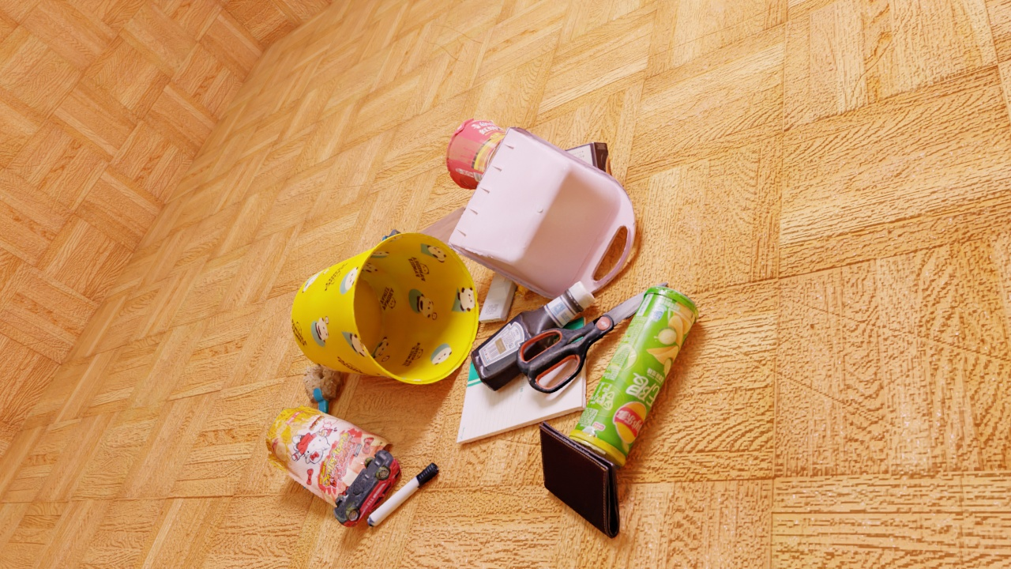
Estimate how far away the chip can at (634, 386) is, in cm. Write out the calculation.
Opposite edges: (679, 292), (596, 451)
Physical size across the line of sight ≈ 21.4 cm
Size in the image = √((679 − 596)² + (451 − 292)²) = 179 px
Focal length ≈ 720 px
Depth = focal length × physical size / size in the image = 720 × 21.4 / 179 = 86.1 cm
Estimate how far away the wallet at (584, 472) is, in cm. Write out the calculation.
Opposite edges: (542, 422), (614, 536)
Physical size across the line of sight ≈ 15.4 cm
Size in the image = √((614 − 542)² + (536 − 422)²) = 135 px
Depth = focal length × physical size / size in the image = 720 × 15.4 / 135 = 82.1 cm
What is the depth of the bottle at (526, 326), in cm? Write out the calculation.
Opposite edges: (479, 378), (587, 289)
Physical size across the line of sight ≈ 19.9 cm
Size in the image = √((587 − 479)² + (378 − 289)²) = 140 px
Depth = focal length × physical size / size in the image = 720 × 19.9 / 140 = 102.3 cm
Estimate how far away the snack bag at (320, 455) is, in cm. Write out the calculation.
Opposite edges: (276, 417), (359, 473)
Physical size across the line of sight ≈ 16.0 cm
Size in the image = √((359 − 276)² + (473 − 417)²) = 100 px
Depth = focal length × physical size / size in the image = 720 × 16.0 / 100 = 115.2 cm
